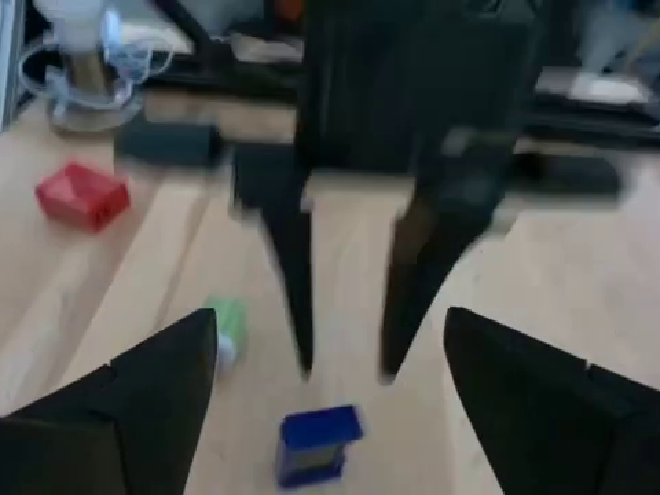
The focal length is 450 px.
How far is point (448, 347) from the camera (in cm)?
10.4
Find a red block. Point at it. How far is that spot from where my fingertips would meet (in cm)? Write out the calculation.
Where the fingertips would meet: at (330, 325), depth ≈ 10.9 cm
Red block: at (81, 194), depth ≈ 34.7 cm
Ahead = object depth − fingertip depth = 34.7 − 10.9 = 23.8 cm
Right of the fingertips ≈ -17.2 cm
Down from the fingertips ≈ -6.2 cm
Total distance = √(ahead² + right² + down²) = √(23.8² + (-17.2)² + (-6.2)²) = 30.0 cm
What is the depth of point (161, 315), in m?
0.305
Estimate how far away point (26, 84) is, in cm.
44.6
